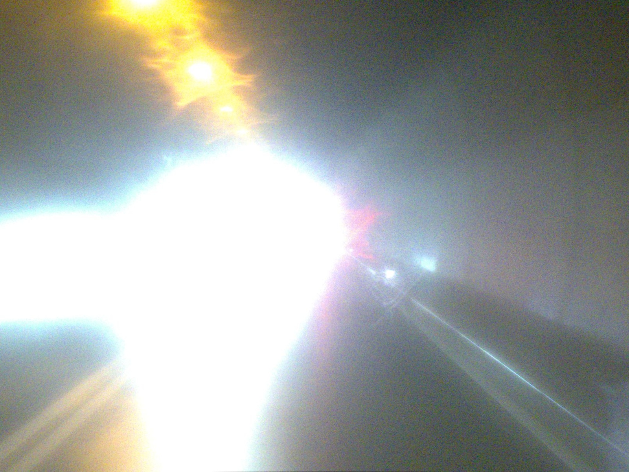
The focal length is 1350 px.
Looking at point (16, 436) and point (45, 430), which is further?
point (45, 430)

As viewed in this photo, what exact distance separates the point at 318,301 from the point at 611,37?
22.1 meters

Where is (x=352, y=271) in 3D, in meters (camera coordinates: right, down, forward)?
(1.02, 0.94, 35.65)

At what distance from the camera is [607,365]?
42.6ft

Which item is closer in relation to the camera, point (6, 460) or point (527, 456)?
point (6, 460)

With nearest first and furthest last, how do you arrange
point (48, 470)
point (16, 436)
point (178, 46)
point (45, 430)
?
1. point (48, 470)
2. point (16, 436)
3. point (45, 430)
4. point (178, 46)

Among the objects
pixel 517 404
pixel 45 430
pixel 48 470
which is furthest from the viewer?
pixel 517 404

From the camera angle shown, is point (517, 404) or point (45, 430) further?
point (517, 404)

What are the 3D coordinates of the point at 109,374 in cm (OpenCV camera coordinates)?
(-199, 133, 1305)

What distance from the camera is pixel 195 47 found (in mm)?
25942

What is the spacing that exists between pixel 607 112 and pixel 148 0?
804 centimetres

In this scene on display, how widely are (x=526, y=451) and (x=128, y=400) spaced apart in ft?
11.9

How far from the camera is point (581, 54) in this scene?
1540 cm

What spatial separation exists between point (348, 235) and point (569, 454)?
2681 centimetres

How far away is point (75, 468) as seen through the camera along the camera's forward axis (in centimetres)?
833

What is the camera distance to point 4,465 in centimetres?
850

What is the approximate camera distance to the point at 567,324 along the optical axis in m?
17.1

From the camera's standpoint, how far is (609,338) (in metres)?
14.2

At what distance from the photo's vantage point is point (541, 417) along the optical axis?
34.6 feet

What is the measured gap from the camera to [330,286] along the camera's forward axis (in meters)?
35.6

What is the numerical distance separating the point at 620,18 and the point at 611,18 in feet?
0.35

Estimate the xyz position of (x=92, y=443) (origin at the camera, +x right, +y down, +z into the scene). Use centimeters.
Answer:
(-157, 146, 956)

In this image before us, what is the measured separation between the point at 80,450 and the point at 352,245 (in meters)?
26.5
